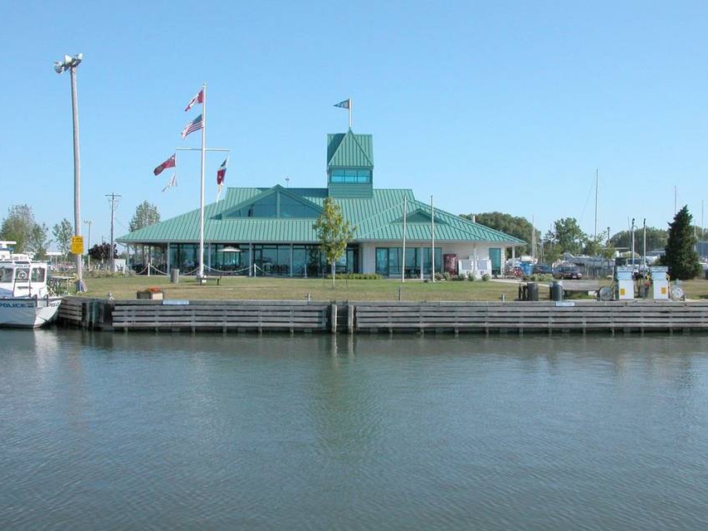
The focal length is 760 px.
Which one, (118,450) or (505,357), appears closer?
(118,450)

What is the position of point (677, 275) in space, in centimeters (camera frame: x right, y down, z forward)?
(1934, 62, 4560)

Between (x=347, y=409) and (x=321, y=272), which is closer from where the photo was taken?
(x=347, y=409)

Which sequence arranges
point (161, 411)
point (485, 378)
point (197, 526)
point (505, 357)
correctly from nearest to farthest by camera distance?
point (197, 526)
point (161, 411)
point (485, 378)
point (505, 357)

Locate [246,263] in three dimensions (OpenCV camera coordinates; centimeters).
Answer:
(-750, -15, 5322)

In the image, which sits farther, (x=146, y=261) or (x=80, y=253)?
(x=146, y=261)

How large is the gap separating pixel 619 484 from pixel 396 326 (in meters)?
18.4

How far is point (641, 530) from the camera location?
381 inches

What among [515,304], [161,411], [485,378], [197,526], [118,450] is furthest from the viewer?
[515,304]

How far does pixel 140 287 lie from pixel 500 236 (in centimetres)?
2560

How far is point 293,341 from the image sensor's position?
2762 centimetres

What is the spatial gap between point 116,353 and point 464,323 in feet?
43.1

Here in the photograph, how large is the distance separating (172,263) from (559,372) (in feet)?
123

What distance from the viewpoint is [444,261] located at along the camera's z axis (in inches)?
2078

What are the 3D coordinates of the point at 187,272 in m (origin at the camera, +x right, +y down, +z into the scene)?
(-11.58, 0.49, 52.94)

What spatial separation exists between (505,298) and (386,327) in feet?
22.5

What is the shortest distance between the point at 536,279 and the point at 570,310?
17170 mm

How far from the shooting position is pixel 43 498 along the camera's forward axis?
1058 centimetres

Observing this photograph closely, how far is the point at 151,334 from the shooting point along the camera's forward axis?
29.3 meters

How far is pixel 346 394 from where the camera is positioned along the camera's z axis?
17.6 metres

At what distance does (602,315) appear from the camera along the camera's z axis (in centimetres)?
3029

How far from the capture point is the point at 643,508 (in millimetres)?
10424

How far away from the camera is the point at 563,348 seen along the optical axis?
1030 inches
